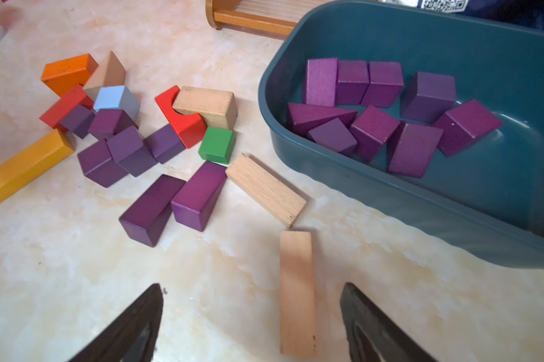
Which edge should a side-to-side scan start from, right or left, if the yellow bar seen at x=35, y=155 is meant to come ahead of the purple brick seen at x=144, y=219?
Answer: Left.
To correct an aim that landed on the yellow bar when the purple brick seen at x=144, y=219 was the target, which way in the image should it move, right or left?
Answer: Right.
